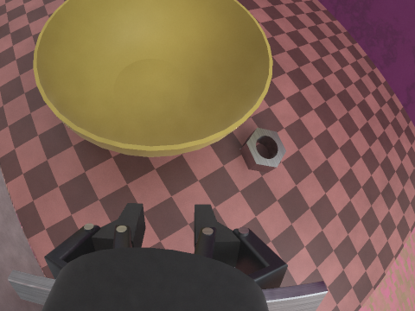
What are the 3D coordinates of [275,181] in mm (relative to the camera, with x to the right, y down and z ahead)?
(72, 28, 257)

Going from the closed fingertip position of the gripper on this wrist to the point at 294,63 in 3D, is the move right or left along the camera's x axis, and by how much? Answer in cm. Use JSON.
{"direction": "right", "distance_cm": 14.4}

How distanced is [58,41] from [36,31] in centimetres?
12.4

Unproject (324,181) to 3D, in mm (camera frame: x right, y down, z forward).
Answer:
(138, 31, 272)

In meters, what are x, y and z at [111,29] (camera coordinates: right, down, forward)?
(-0.103, -0.139, 0.236)

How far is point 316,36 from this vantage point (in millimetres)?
361

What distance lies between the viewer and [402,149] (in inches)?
13.12

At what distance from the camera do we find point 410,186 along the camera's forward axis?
1.030 feet

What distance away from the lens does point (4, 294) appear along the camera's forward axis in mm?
419

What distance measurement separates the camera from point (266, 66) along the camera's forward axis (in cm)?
20.0

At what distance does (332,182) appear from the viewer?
0.28m

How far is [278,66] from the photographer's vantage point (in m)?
0.31

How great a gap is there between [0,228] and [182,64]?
2.555 ft

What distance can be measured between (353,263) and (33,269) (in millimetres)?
918

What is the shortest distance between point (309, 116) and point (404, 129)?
23.1 centimetres

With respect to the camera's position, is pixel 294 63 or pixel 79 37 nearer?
pixel 79 37

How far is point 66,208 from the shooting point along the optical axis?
0.656 feet

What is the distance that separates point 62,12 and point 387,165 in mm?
446

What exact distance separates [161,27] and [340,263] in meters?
0.34

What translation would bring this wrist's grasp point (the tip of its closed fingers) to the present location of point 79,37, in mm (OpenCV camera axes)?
(-107, -152, 85)

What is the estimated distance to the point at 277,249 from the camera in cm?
23.4
